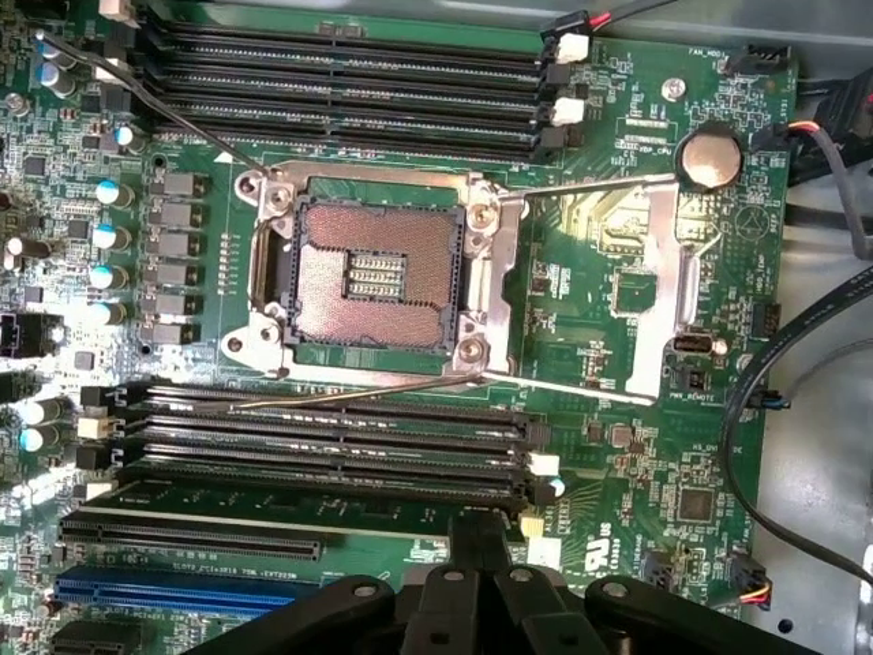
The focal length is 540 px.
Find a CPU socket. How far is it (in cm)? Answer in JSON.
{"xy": [371, 273], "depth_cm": 18.8}
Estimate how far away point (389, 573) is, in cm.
19.3
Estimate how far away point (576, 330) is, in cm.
19.1
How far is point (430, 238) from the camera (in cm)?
18.7
